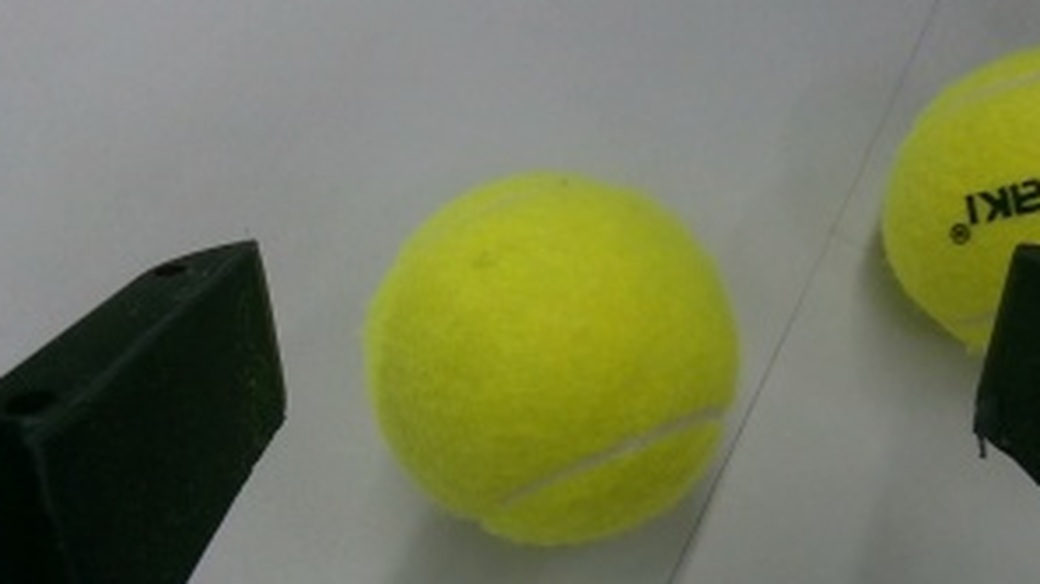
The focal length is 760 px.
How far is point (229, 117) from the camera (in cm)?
19.5
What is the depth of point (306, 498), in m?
0.16
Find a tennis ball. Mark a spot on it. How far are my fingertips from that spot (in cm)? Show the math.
Where the fingertips would meet: at (614, 306), depth: about 10.8 cm
Tennis ball: at (551, 326), depth: about 11.0 cm
Forward = object depth - fingertip depth = 11.0 - 10.8 = 0.2 cm
Right of the fingertips: about -0.9 cm
Down from the fingertips: about 0.3 cm
Distance = sqrt(forward^2 + right^2 + down^2) = sqrt(0.2^2 + (-0.9)^2 + 0.3^2) = 1.0 cm
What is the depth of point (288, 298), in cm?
17.6
